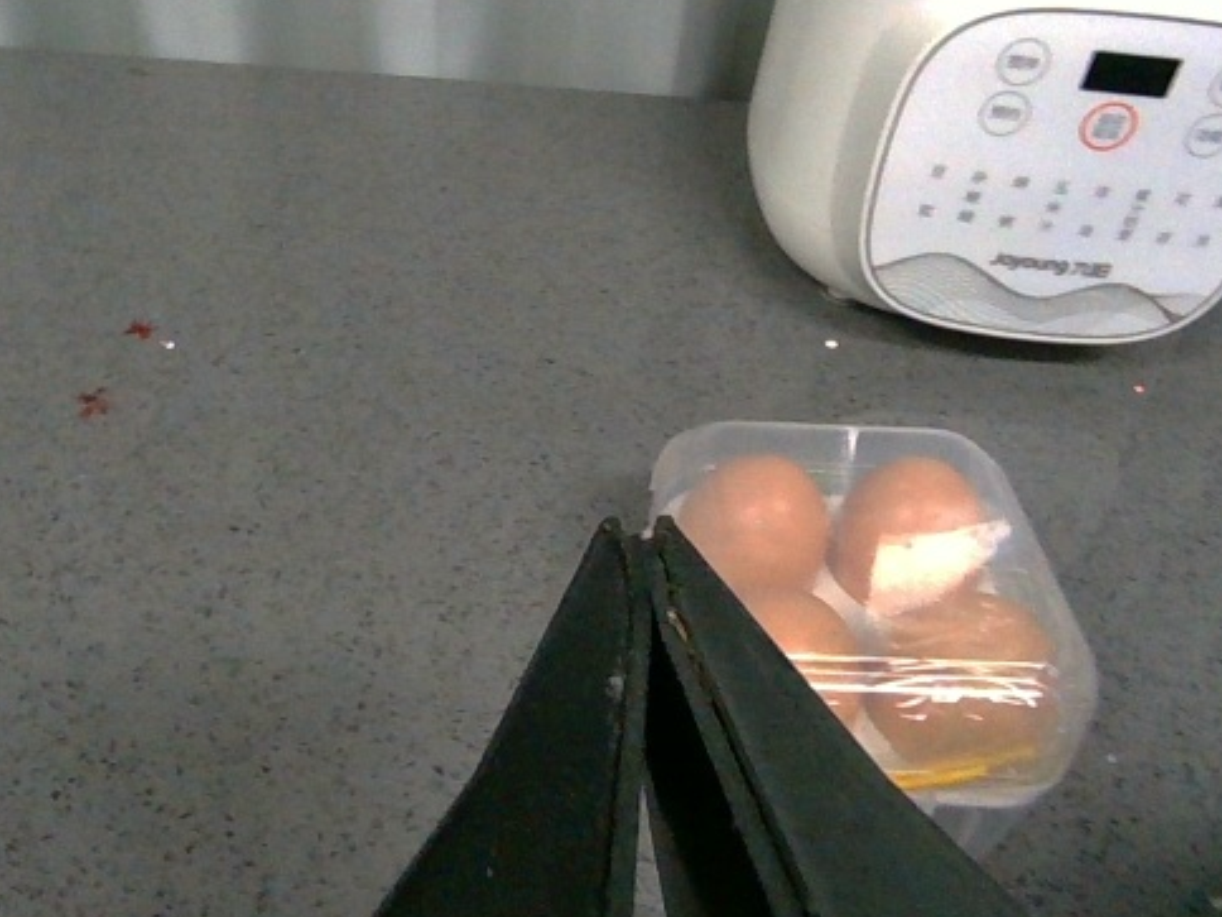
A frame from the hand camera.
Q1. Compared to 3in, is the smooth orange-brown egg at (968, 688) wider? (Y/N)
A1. N

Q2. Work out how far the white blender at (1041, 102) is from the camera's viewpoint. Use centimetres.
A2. 35cm

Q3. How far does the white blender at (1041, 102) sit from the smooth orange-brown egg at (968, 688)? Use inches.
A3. 9in

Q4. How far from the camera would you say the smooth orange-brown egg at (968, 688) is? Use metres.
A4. 0.22m

